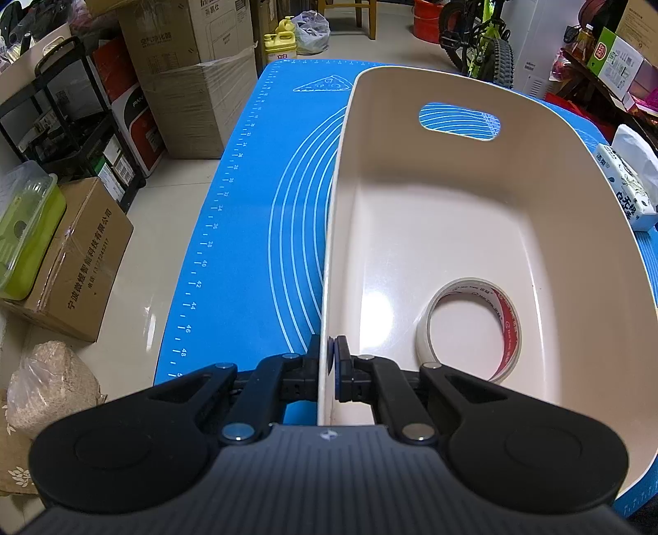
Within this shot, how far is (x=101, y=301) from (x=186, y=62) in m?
0.705

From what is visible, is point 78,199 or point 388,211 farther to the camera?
point 78,199

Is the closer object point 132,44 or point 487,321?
point 487,321

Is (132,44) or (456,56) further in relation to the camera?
(456,56)

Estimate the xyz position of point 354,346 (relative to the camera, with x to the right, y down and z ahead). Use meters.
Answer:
(0.018, 0.057, 0.215)

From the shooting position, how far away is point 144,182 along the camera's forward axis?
3.014 feet

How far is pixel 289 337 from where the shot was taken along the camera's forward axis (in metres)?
0.225

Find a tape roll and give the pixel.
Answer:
(508,325)

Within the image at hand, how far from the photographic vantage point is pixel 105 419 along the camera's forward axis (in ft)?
0.160

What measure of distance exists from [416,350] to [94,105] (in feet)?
3.350

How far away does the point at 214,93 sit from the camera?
29.94 inches

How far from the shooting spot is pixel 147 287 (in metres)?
0.740

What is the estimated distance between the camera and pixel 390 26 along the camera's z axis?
1.747 m

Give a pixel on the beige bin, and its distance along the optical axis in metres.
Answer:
[547,231], 0.238 metres

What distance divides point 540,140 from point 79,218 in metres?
0.903

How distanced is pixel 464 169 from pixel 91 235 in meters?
0.844

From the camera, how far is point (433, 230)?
0.273 m

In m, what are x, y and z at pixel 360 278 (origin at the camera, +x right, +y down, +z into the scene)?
(0.025, 0.009, 0.245)

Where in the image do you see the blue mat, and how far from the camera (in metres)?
[247,214], 0.282 metres

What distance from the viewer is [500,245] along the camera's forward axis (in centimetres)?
26.5
